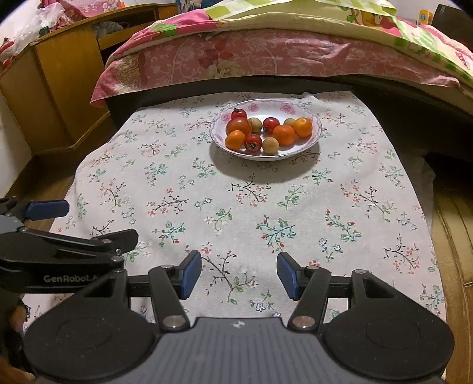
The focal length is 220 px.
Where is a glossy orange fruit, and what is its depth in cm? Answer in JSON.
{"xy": [284, 133], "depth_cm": 31.9}
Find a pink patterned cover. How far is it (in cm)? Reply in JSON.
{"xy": [192, 58], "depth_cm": 41.9}
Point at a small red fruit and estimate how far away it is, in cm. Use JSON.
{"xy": [253, 143], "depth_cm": 31.1}
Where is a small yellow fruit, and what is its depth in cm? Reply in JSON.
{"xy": [270, 143], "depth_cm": 31.2}
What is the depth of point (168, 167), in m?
0.345
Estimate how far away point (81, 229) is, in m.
0.273
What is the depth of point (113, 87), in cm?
45.5
